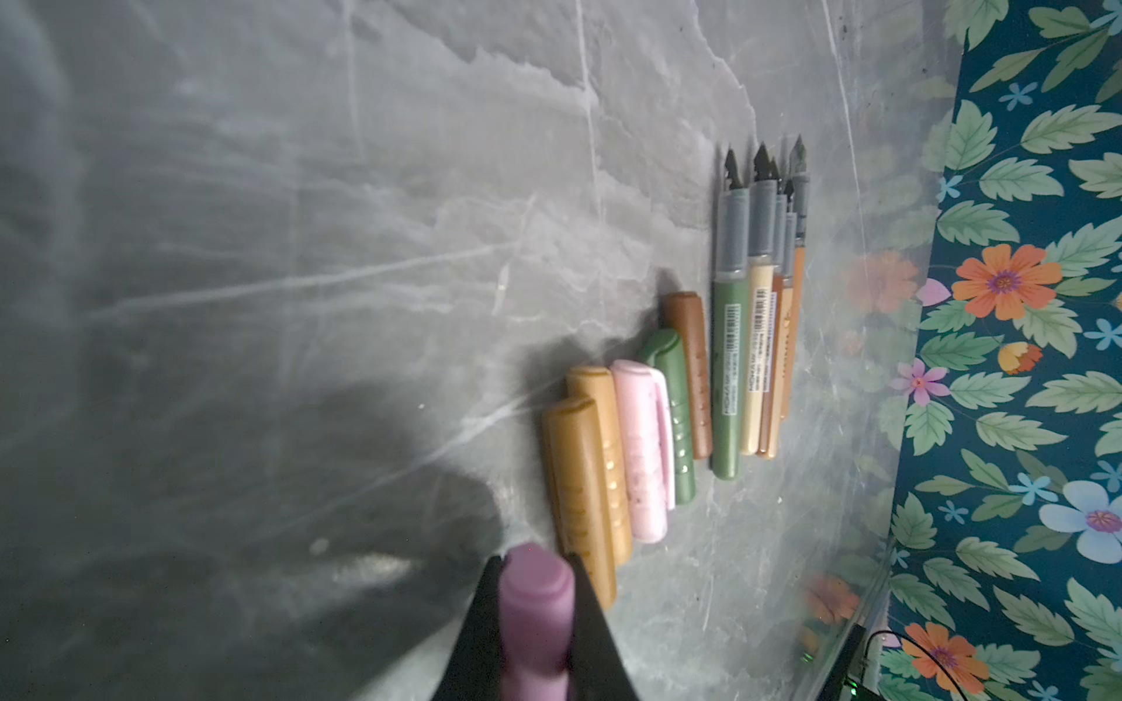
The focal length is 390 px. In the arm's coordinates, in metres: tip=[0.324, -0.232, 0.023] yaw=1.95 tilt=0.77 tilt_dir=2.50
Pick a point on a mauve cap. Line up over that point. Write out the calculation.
Mauve cap: pixel (535, 612)
Where the gripper would land: (505, 557)
Error right in the image ≈ -0.015 m (measured parallel to the ground, though from here the point appears right of the landing spot)
Error up in the image ≈ 0.010 m (measured parallel to the ground, though from here the point appears below the landing spot)
Image right, in the arm's axes = (cos(yaw), sin(yaw)) = (cos(1.95), sin(1.95)) = (-0.370, 0.929)
Image up, in the arm's axes = (-sin(yaw), cos(yaw)) = (-0.929, -0.370)
Move = error right × image right + error up × image up = -0.015 × (-0.370, 0.929) + 0.010 × (-0.929, -0.370) = (-0.004, -0.018) m
Target = tip + move = (0.324, -0.232) + (-0.004, -0.018) = (0.320, -0.250) m
Distance to move = √((-0.004)² + (-0.018)²) = 0.018 m
Lined up already (within 0.02 m)? 0.018 < 0.02, so yes
